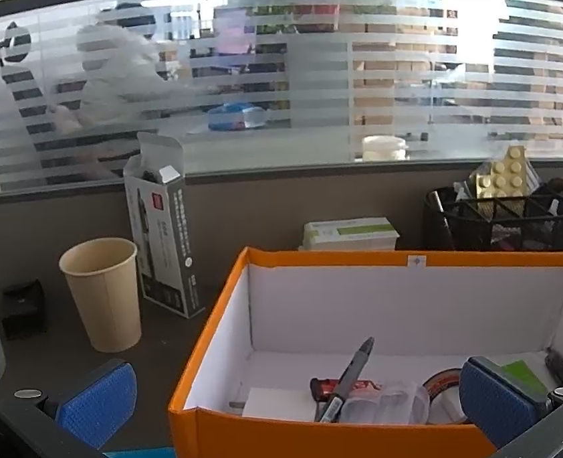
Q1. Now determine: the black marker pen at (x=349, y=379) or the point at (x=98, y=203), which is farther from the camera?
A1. The point at (x=98, y=203) is deeper.

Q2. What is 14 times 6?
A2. 84

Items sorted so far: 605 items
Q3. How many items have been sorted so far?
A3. 605 items

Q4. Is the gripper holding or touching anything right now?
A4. The gripper's blue-padded jaws are open and don't appear to be holding anything.

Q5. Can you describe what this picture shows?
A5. A desk with an open orange-edged box holding a pen and other small items, with a paper cup, cartons and a black organizer around it, in front of a striped glass partition.

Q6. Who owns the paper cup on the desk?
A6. The photo can't tell me that.

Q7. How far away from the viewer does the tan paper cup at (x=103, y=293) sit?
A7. It's roughly 42.3 cm from the lens.

